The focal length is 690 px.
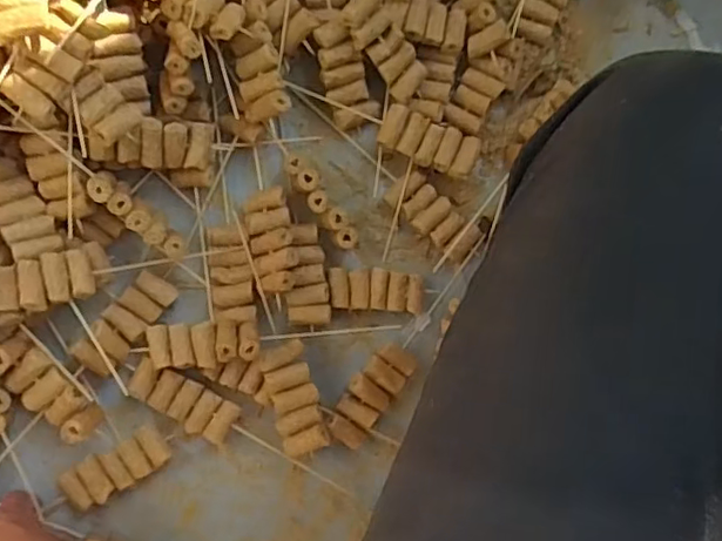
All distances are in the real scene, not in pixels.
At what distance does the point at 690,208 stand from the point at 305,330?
40.4cm

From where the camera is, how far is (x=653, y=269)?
0.26 meters

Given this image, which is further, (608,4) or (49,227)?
(608,4)

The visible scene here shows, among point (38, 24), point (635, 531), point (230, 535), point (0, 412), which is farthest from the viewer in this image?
point (230, 535)

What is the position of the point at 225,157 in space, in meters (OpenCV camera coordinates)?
(-0.120, -0.100, 0.617)

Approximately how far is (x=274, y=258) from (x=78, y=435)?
21.1 centimetres

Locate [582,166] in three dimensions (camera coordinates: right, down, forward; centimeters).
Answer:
(8.9, -4.2, 27.3)

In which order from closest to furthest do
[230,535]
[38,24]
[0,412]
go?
[38,24] → [0,412] → [230,535]

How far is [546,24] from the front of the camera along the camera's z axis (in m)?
0.63

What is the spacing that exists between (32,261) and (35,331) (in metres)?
0.07

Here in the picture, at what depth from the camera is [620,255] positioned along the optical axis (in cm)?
26.3

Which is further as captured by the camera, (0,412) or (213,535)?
(213,535)

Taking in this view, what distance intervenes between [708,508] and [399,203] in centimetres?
40.2

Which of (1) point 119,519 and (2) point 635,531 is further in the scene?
(1) point 119,519

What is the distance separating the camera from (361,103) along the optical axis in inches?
24.45

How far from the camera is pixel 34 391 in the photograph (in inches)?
22.14

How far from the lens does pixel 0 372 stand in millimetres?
551

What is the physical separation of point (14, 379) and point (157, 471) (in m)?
0.14

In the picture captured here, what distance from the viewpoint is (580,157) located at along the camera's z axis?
0.903 ft

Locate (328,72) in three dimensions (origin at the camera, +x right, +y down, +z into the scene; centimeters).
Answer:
(-2.8, -17.1, 59.7)

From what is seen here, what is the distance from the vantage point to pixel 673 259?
0.26 metres

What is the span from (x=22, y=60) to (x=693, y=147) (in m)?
0.45

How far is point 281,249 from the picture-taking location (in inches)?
23.47
